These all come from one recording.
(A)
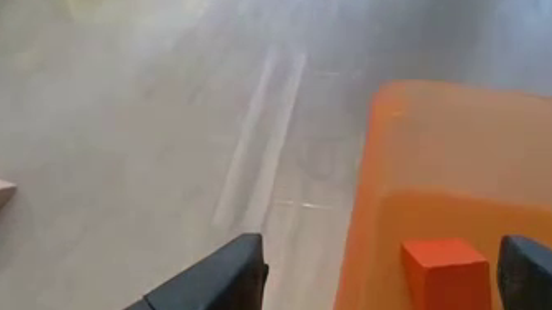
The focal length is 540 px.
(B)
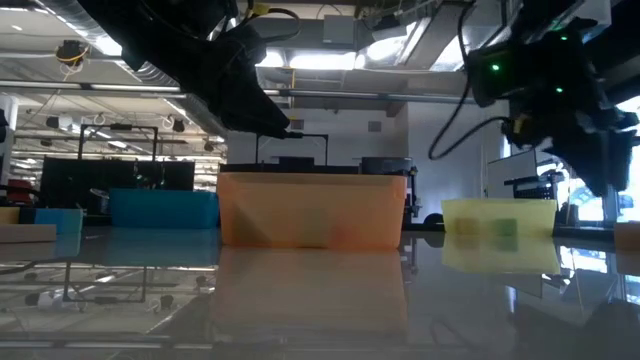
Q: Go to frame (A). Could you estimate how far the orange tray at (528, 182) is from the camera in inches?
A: About 10.9 inches
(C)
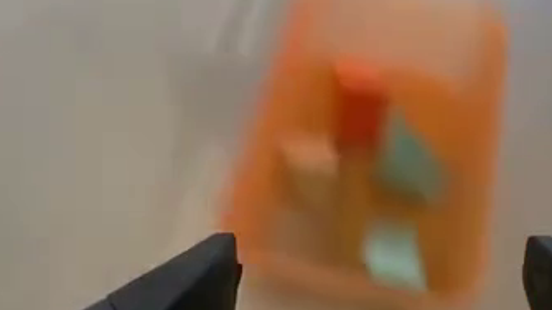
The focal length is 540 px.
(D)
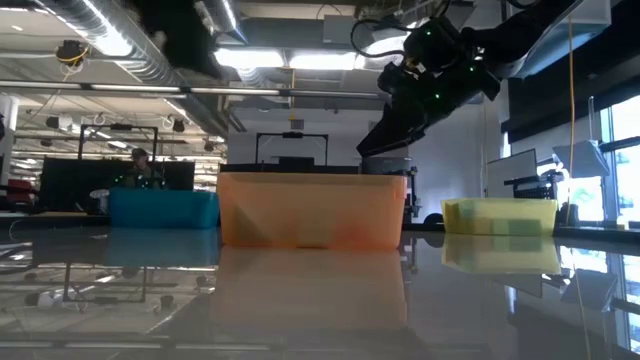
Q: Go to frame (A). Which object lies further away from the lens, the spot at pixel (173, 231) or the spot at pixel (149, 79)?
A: The spot at pixel (149, 79)
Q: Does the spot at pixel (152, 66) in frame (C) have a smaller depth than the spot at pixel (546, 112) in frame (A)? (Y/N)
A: N
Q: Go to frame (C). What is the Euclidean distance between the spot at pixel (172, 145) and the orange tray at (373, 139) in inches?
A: About 5.0 inches
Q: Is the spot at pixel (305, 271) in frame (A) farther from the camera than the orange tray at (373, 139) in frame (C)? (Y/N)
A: N
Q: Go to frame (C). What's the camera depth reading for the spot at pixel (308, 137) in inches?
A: About 13.7 inches
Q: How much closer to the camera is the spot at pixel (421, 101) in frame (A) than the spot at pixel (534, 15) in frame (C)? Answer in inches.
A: 2.9 inches
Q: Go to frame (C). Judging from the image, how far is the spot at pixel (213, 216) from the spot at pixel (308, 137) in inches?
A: About 3.1 inches
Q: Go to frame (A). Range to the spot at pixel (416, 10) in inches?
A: About 14.9 inches
